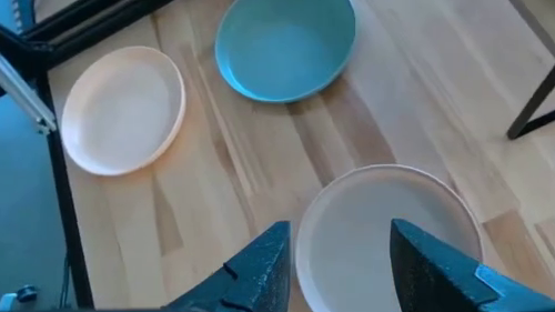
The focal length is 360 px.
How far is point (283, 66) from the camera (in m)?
0.465
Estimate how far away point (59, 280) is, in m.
0.459
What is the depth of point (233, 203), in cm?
43.2
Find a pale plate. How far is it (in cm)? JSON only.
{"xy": [125, 104], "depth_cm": 50.5}
